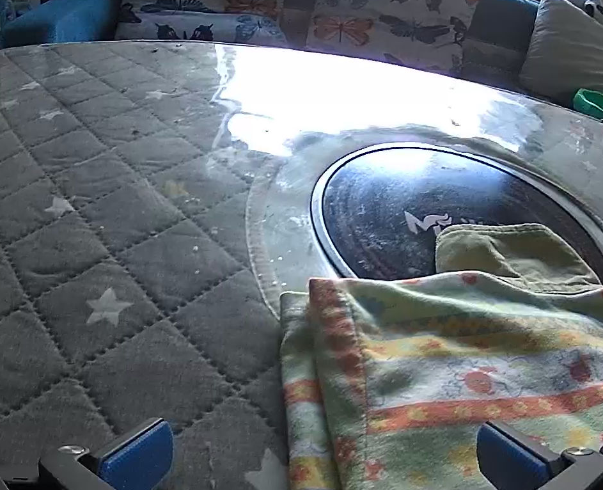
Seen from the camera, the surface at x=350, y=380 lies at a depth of 18.6 centimetres.
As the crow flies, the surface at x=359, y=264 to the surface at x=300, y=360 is 9.1 centimetres.
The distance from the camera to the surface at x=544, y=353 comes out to 21.1 centimetres.
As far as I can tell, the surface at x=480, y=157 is 41.5 centimetres from the camera.
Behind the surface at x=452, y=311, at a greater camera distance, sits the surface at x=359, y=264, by 6.0 centimetres.
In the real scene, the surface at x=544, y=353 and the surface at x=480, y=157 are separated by 25.0 centimetres, point to point.
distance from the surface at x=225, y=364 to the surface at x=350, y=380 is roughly 5.8 centimetres
